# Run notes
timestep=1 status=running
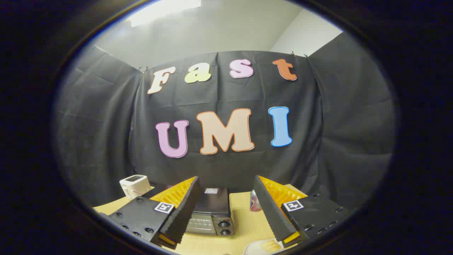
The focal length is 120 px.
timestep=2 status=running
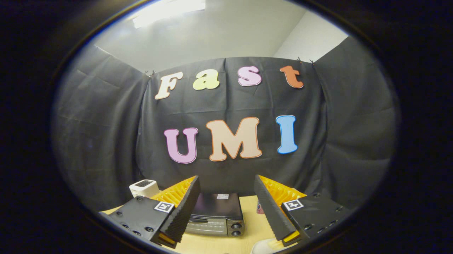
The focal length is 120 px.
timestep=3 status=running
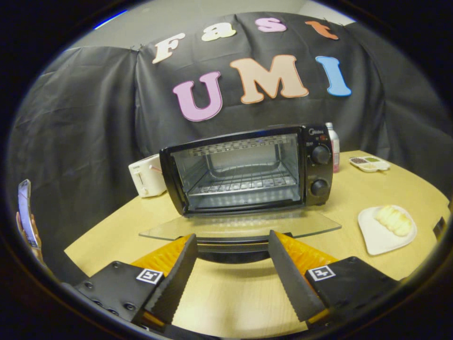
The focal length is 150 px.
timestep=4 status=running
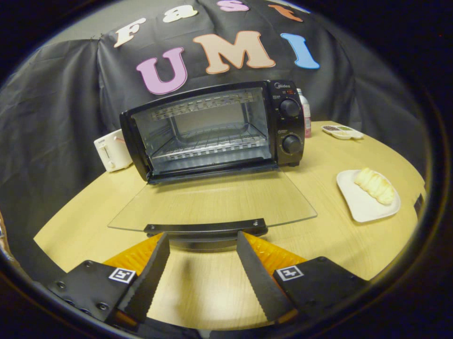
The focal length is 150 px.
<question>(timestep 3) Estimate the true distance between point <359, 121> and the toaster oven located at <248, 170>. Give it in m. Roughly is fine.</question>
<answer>0.76 m</answer>
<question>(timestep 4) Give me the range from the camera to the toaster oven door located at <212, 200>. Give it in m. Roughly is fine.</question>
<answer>0.27 m</answer>
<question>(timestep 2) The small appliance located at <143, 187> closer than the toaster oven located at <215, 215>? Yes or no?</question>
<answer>No</answer>
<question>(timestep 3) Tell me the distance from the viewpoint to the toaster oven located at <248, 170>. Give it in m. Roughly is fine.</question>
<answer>0.52 m</answer>
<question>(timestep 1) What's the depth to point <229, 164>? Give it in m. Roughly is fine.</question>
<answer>0.76 m</answer>
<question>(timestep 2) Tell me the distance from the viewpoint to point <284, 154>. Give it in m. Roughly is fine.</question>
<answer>0.76 m</answer>
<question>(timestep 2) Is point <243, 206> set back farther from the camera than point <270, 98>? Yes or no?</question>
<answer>No</answer>
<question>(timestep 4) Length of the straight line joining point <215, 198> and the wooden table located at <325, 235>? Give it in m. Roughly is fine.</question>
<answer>0.20 m</answer>
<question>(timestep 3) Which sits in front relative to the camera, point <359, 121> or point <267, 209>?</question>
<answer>Point <267, 209></answer>
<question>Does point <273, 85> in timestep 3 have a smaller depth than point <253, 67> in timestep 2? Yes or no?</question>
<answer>Yes</answer>
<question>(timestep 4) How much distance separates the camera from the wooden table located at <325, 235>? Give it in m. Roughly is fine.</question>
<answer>0.16 m</answer>
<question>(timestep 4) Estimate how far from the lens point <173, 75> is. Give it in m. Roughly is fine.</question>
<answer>0.65 m</answer>
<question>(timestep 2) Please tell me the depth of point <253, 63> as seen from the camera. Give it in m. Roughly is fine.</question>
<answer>0.89 m</answer>
